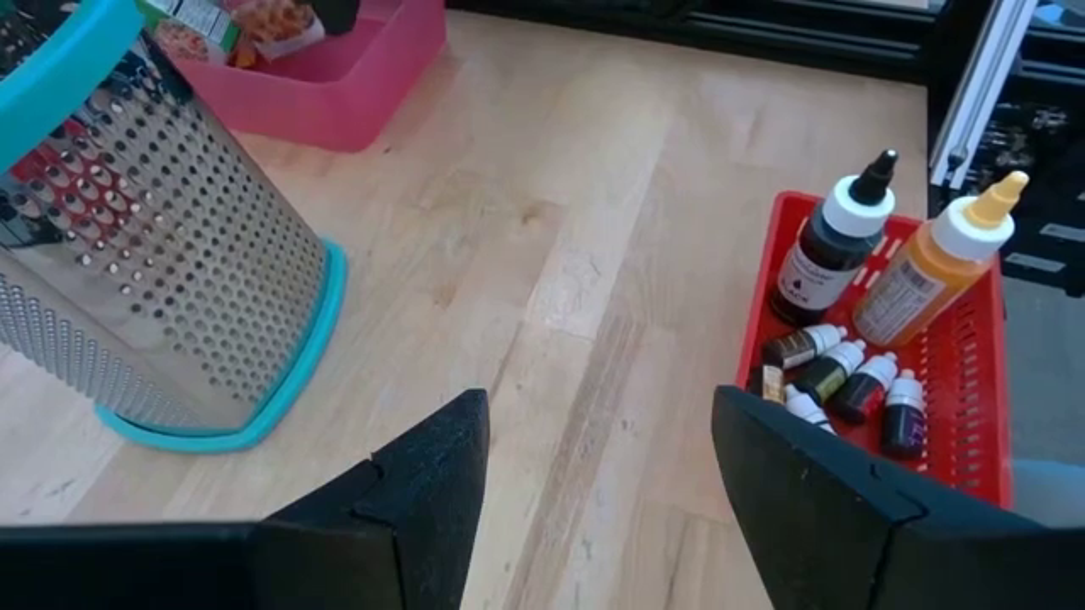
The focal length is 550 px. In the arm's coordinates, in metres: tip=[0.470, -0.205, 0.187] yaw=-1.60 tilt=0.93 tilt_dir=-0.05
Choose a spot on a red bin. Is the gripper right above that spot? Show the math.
Red bin: pixel (950, 322)
Going straight down, the gripper lands at: (561, 559)
Offset right in the image ≈ 0.208 m
Offset up in the image ≈ 0.108 m
Image right, in the arm's axes = (cos(yaw), sin(yaw)) = (cos(-1.60), sin(-1.60)) = (-0.029, -1.000)
Image up, in the arm's axes = (-sin(yaw), cos(yaw)) = (1.000, -0.029)
Move = offset right × image right + offset up × image up = 0.208 × (-0.029, -1.000) + 0.108 × (1.000, -0.029) = (0.102, -0.211) m
New position = tip + move = (0.470, -0.205) + (0.102, -0.211) = (0.572, -0.416) m
Length of the move = √(0.102² + (-0.211)²) = 0.234 m
Lined up (within 0.02 m)? 0.234 ≥ 0.02, so no
